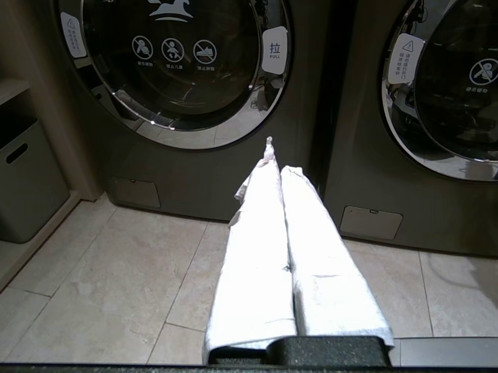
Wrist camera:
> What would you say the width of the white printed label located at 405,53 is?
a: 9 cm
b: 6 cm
b
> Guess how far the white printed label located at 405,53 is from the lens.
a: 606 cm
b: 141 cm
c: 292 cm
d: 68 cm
d
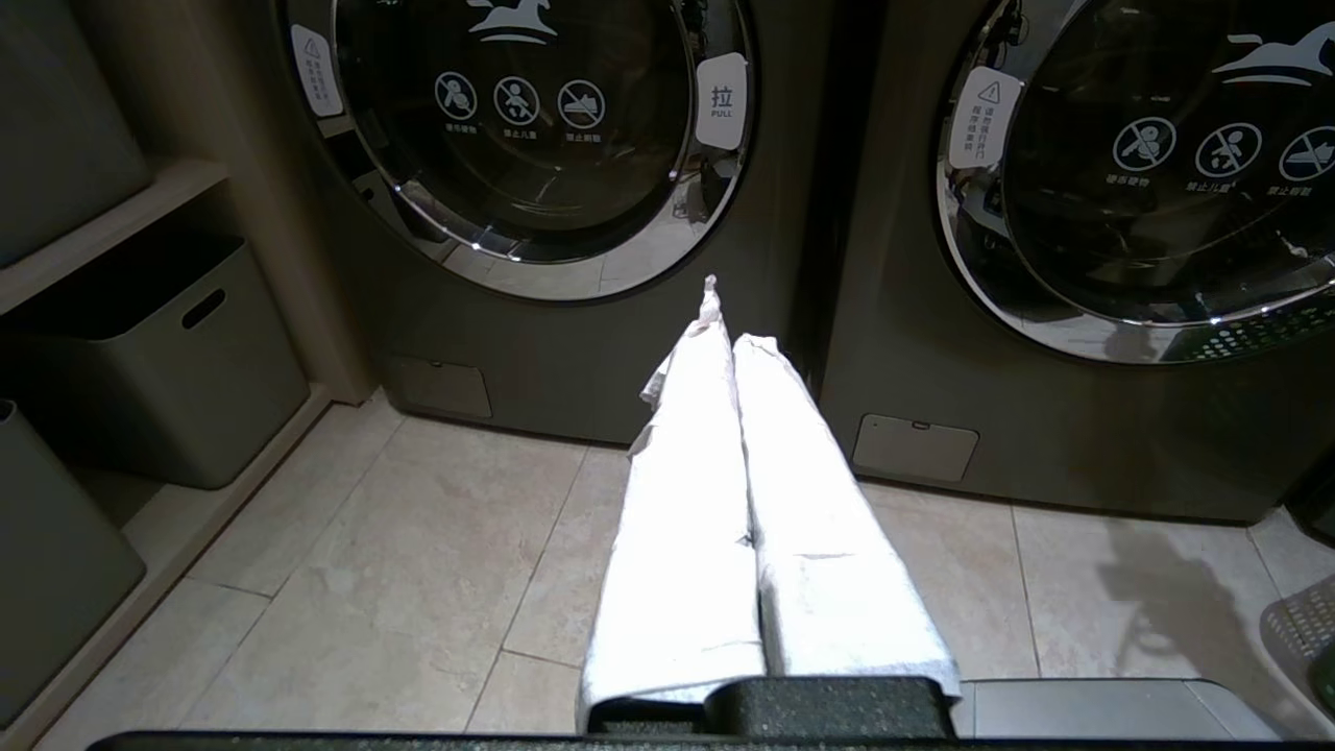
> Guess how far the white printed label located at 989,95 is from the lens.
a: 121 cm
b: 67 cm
b
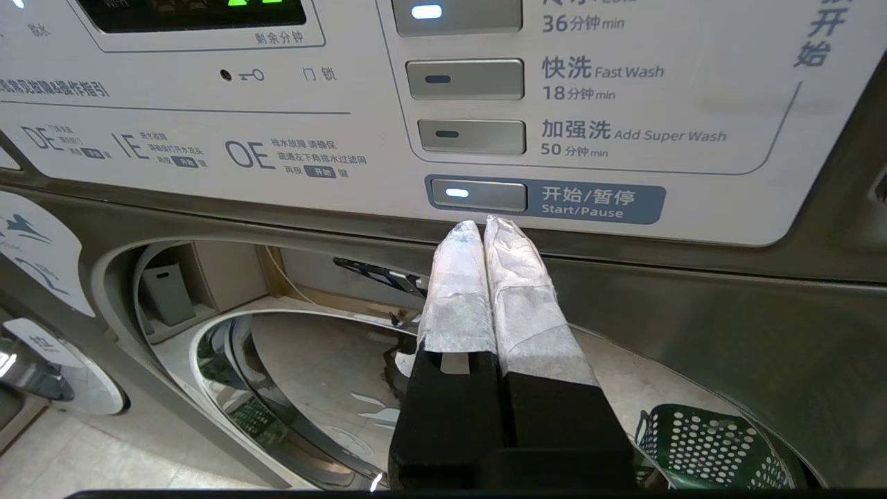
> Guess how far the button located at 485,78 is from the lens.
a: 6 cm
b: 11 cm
b
